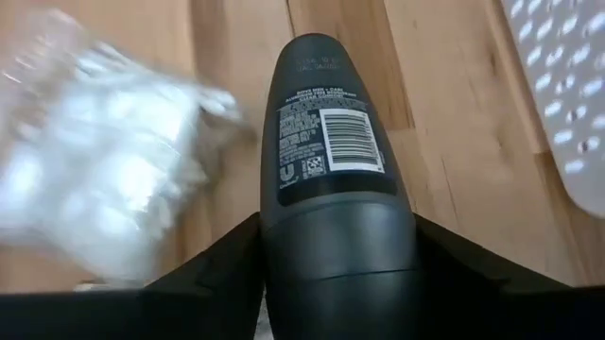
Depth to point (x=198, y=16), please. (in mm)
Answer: 140 mm.
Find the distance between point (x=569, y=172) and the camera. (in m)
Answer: About 0.114 m.
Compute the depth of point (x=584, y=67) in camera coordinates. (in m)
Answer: Around 0.098 m.
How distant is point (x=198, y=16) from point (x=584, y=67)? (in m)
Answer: Around 0.151 m, point to point.
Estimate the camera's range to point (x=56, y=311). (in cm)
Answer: I'd say 3.4 cm.
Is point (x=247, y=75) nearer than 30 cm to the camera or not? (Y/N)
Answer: Y
